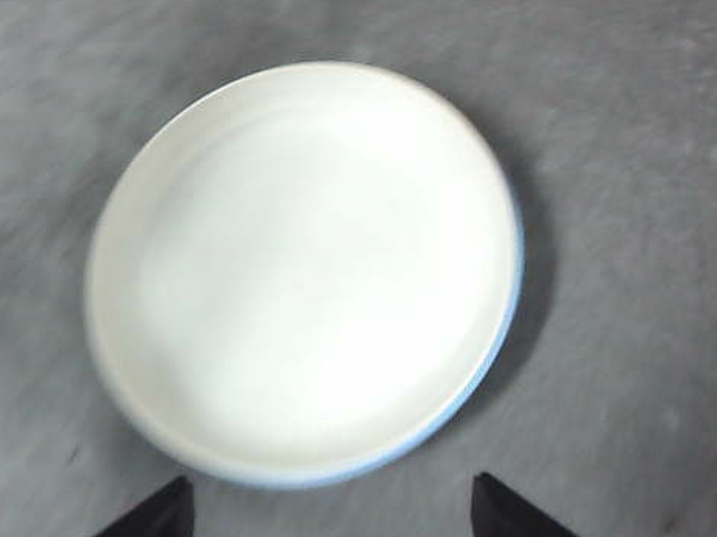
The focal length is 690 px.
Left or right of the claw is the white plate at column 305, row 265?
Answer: Left.
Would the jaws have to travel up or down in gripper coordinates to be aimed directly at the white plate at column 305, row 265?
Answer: Down.
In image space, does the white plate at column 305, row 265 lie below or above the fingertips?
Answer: Above.
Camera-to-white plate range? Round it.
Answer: ~34 cm.
